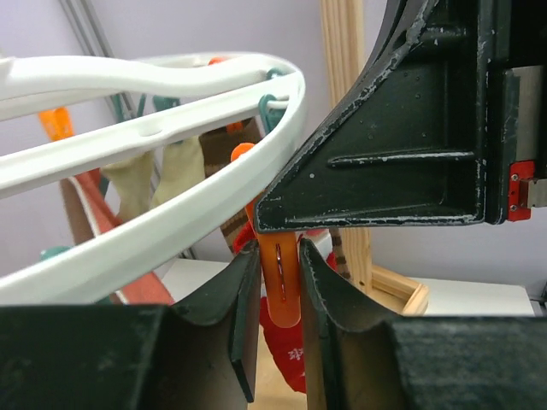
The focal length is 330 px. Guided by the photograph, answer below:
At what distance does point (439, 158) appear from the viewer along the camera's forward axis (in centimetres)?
11.3

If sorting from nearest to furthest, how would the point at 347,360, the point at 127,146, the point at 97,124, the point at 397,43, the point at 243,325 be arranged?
1. the point at 347,360
2. the point at 243,325
3. the point at 397,43
4. the point at 127,146
5. the point at 97,124

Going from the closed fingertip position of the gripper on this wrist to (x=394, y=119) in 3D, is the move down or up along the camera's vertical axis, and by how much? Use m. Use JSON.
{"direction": "up", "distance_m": 0.050}

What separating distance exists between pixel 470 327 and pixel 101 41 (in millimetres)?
670

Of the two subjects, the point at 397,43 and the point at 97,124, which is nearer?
the point at 397,43

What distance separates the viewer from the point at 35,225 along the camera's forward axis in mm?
493

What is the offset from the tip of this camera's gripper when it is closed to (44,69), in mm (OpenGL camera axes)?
(-128, 93, -30)

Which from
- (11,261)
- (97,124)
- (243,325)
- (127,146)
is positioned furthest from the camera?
(97,124)

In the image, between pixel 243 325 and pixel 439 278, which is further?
pixel 439 278

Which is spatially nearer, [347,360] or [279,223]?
[347,360]

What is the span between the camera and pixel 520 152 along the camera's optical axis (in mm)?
101

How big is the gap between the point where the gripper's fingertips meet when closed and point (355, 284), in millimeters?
492

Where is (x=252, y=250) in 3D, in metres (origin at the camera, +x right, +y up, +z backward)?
(-0.010, -0.017, -0.128)

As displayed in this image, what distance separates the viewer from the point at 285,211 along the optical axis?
0.12 meters

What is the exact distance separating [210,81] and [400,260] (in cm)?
52.9

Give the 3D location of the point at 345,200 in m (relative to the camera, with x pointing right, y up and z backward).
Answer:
(0.025, 0.002, -0.124)

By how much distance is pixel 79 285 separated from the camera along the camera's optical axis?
83mm

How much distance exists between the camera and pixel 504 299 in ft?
1.79

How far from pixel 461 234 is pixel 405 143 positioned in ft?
1.70

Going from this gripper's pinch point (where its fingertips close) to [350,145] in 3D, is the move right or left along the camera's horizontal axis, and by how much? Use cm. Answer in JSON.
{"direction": "right", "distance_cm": 2.5}

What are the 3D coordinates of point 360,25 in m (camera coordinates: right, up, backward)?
(0.091, 0.200, -0.367)

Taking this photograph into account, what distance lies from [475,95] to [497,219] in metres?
0.04

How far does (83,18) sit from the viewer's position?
0.53 metres

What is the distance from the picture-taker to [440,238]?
57.6cm

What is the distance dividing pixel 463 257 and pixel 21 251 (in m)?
0.70

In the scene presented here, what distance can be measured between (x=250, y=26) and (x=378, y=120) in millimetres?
419

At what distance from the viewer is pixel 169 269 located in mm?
764
